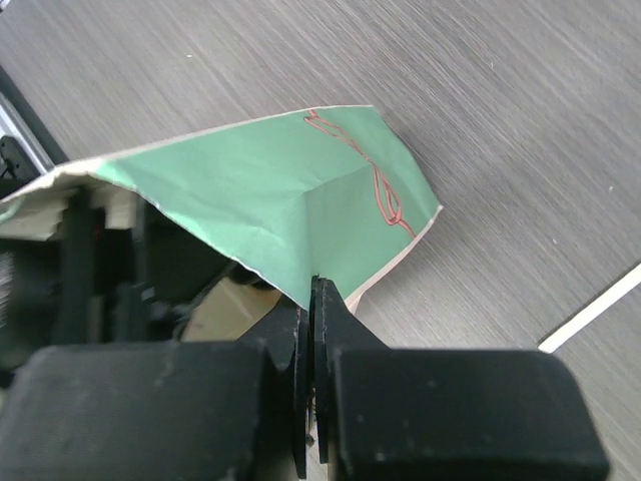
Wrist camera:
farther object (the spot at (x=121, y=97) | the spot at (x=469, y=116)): The spot at (x=121, y=97).
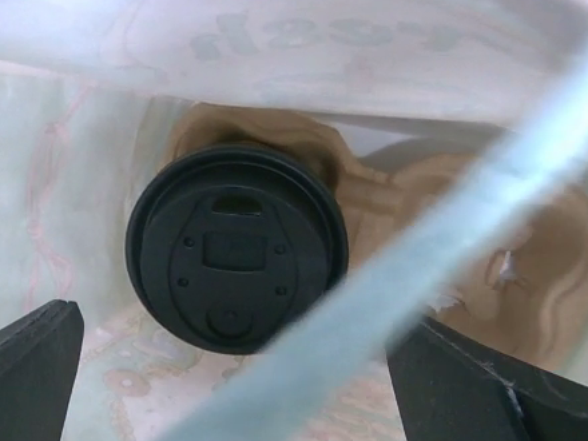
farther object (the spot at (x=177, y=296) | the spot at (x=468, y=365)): The spot at (x=177, y=296).
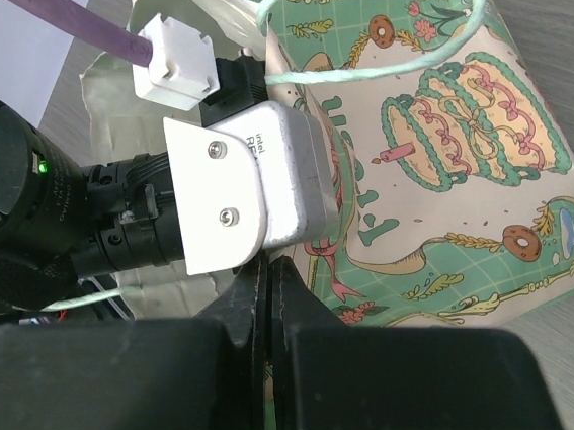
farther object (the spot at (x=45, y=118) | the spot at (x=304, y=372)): The spot at (x=45, y=118).
